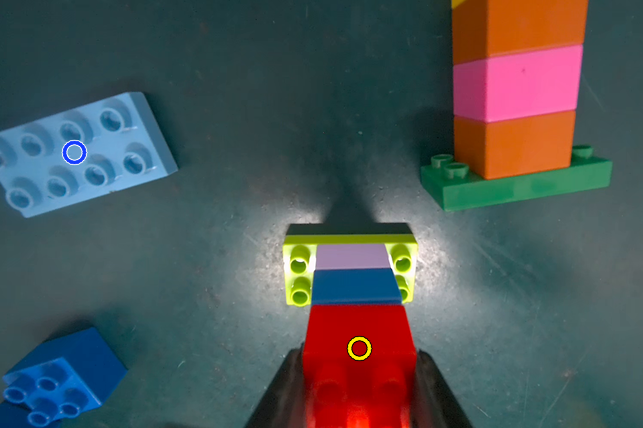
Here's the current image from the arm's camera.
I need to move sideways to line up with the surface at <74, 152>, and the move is 0.111 m to the left.
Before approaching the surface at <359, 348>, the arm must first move 0.000 m to the left and 0.023 m up.
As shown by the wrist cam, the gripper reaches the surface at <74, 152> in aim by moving up.
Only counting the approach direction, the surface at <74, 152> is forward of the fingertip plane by 0.047 m.
